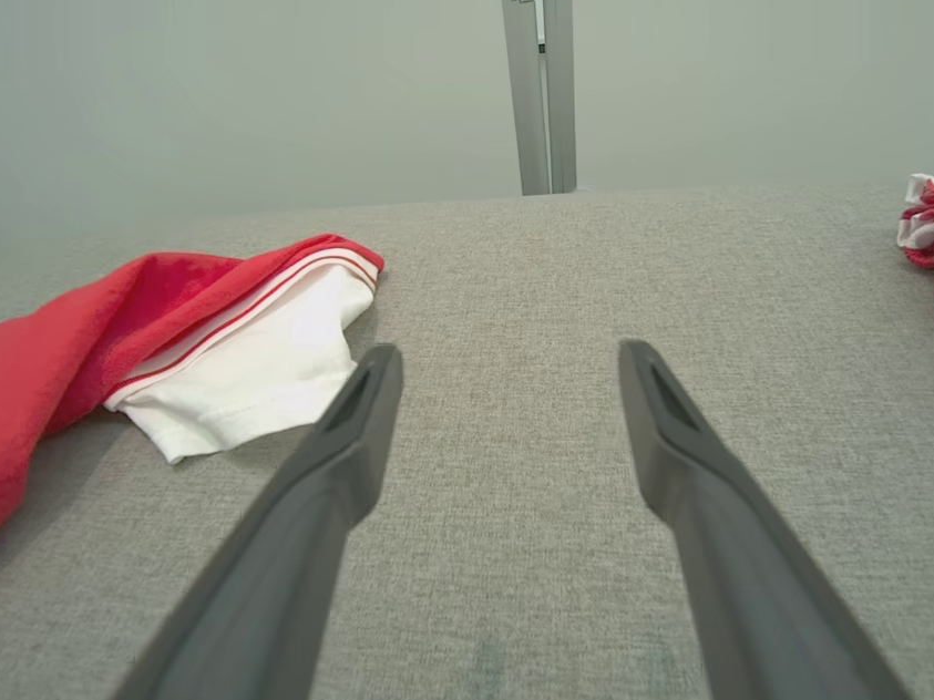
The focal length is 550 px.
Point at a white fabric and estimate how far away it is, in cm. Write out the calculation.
Position in the image: (250, 388)
Opposite edges: (156, 444), (370, 303)
Span in the image = sqrt((370 - 156)**2 + (444 - 303)**2) = 256 px
Physical span ~ 11.0 cm
Depth = focal length * physical span / span in the image = 550 * 11.0 / 256 = 23.6 cm
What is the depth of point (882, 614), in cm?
15.2
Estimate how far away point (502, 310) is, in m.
0.28
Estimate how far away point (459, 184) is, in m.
0.74
